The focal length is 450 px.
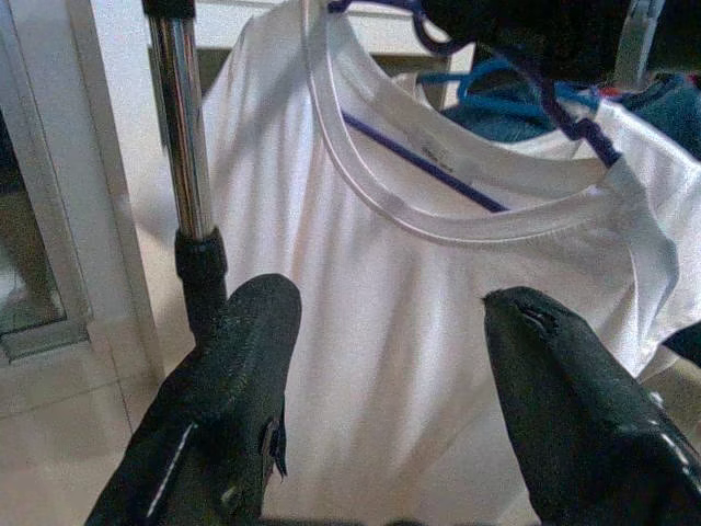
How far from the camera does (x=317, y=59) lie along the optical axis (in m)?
0.34

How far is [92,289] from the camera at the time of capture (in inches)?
36.75

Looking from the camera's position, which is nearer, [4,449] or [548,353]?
[548,353]

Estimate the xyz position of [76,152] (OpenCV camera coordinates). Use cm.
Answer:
(-52.8, -21.0, 82.8)

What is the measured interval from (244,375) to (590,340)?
0.185 ft

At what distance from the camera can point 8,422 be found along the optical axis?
910 millimetres

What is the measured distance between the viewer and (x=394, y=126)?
13.82 inches

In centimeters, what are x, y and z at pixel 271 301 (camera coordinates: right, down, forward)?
(-1.7, 0.7, 8.8)

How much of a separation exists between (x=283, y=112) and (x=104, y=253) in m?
0.69

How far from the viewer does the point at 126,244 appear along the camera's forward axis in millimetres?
821

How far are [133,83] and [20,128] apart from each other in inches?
16.02

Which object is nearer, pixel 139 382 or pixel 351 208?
pixel 351 208

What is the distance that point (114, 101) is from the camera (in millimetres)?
642

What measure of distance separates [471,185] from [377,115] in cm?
9.6

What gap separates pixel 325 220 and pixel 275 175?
58 millimetres

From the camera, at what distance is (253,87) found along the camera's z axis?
362 mm

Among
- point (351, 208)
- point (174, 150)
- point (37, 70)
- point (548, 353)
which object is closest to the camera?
point (548, 353)

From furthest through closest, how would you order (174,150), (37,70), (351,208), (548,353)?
(37,70)
(351,208)
(174,150)
(548,353)

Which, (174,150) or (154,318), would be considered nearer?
(174,150)

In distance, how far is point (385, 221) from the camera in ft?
1.18

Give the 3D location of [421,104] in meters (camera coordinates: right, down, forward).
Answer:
(0.049, -0.120, 0.333)

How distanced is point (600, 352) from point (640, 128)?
0.31 meters

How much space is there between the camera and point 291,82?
1.159ft
